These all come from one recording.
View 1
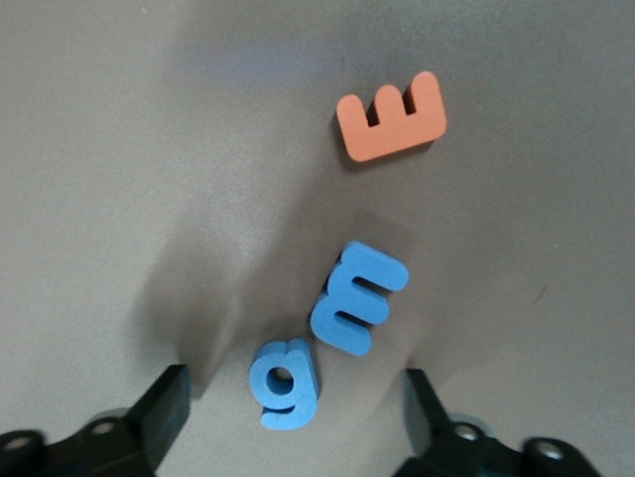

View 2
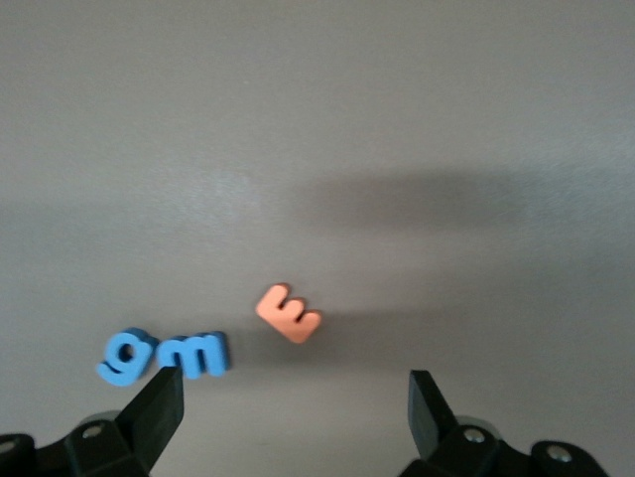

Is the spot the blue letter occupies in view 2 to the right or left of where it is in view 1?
left
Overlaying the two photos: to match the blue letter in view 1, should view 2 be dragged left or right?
right
